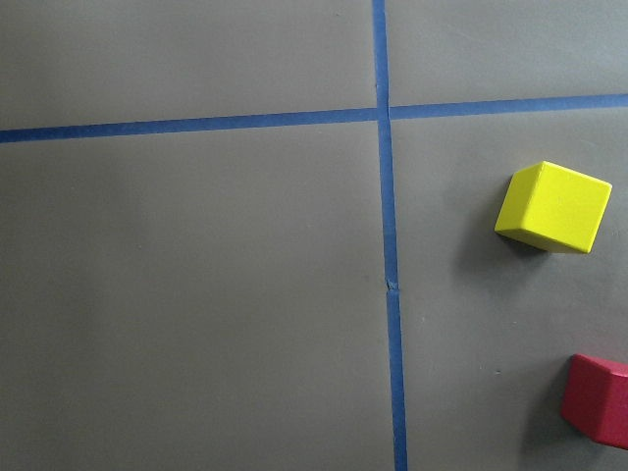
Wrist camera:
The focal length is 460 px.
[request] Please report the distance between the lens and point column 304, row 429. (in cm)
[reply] about 35.3 cm
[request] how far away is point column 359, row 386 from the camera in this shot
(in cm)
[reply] about 35.2 cm
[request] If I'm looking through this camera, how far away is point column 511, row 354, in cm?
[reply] about 34.9 cm
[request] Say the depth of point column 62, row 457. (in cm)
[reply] about 35.9 cm
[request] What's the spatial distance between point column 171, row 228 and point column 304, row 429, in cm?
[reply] about 18.8 cm
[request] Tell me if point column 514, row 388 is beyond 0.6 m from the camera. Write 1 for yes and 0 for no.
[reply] 0
